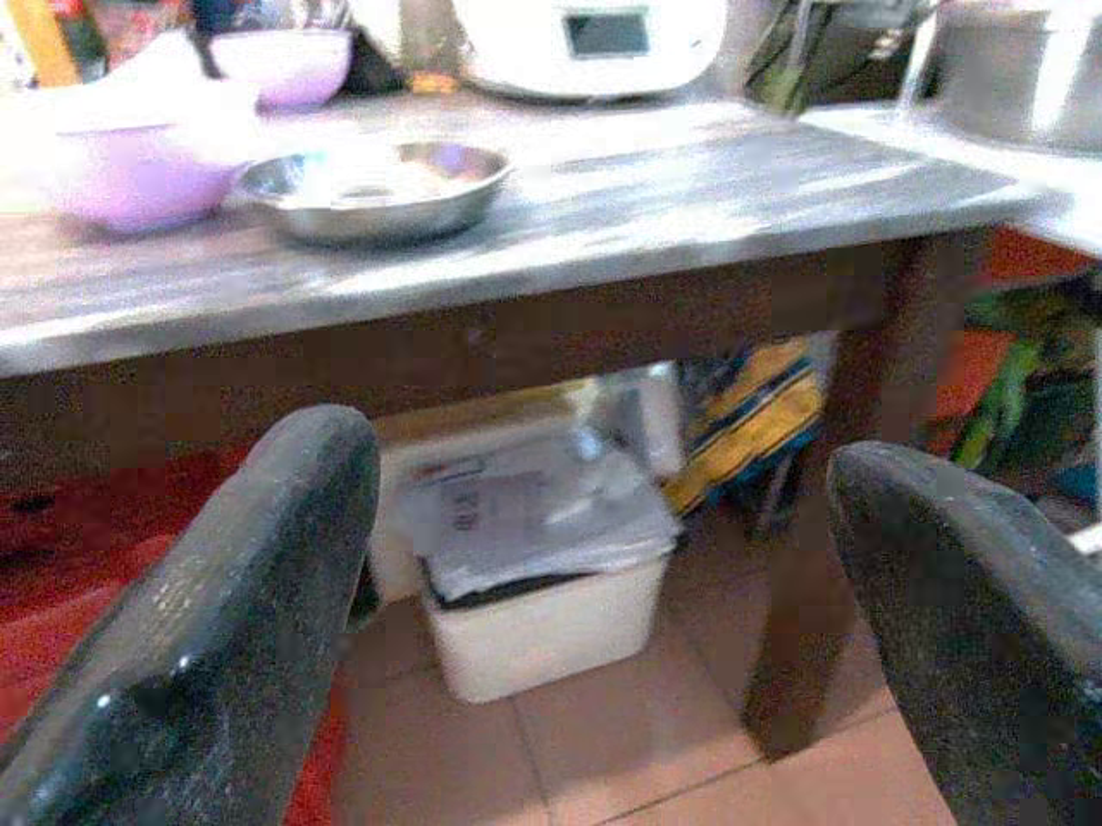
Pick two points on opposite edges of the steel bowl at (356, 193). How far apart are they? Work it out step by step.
True span: about 13.6 cm
Endpoints: (245, 197), (500, 189)
Span in pixels = sqrt((500 - 245)^2 + (197 - 189)^2) = 255 px
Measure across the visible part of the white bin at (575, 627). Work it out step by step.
True span: about 30.2 cm
Endpoints: (438, 647), (653, 617)
Span in pixels = sqrt((653 - 438)^2 + (647 - 617)^2) = 217 px
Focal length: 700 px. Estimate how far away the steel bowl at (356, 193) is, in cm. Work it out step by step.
Depth = focal length * true span / span in pixels = 700 * 13.6 / 255 = 37.3 cm
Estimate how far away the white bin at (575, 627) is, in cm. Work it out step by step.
Depth = focal length * true span / span in pixels = 700 * 30.2 / 217 = 97.4 cm
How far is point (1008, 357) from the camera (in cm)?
107.8
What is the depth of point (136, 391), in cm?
34.1
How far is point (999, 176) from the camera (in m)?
0.498
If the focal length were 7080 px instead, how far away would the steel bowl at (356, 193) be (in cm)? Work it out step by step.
Depth = focal length * true span / span in pixels = 7080 * 13.6 / 255 = 377.6 cm
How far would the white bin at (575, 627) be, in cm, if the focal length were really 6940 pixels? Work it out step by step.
Depth = focal length * true span / span in pixels = 6940 * 30.2 / 217 = 965.8 cm
